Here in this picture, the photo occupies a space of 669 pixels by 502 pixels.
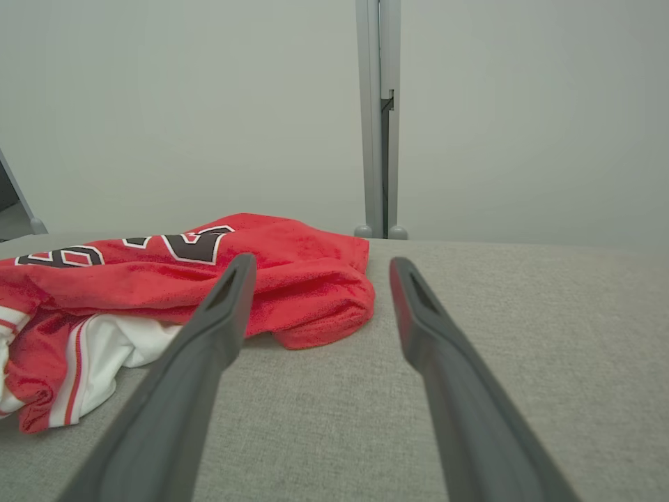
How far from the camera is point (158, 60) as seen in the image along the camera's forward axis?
24.79 inches

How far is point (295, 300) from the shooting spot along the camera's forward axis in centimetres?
25.3

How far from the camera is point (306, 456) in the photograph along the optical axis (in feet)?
0.60

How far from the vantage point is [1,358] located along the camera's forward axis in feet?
0.65

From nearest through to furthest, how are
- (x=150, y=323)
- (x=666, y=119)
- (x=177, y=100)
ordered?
(x=150, y=323), (x=666, y=119), (x=177, y=100)

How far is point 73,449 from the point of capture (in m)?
0.19

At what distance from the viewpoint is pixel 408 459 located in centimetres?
17.7

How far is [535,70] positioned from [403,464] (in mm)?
573

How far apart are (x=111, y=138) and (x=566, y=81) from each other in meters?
0.88

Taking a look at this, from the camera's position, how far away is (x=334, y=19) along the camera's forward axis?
21.09 inches

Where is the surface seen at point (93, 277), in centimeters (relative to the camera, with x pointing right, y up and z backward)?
(-17.0, -1.8, -23.1)

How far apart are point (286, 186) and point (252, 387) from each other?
53.1cm

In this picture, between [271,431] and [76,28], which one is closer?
[271,431]

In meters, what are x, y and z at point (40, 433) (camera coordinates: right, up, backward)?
(-0.187, -0.116, -0.203)

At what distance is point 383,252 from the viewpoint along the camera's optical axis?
379 millimetres

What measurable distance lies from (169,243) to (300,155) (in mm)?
433

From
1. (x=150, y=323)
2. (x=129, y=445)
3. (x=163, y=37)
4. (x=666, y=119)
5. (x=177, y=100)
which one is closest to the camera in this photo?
(x=129, y=445)

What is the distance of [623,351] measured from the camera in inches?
9.05

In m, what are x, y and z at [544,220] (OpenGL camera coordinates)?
(0.378, 0.055, -0.616)

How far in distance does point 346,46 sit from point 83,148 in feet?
2.17

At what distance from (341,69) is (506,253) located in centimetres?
40.8

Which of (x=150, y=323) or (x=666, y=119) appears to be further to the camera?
(x=666, y=119)

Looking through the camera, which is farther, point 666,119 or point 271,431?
point 666,119
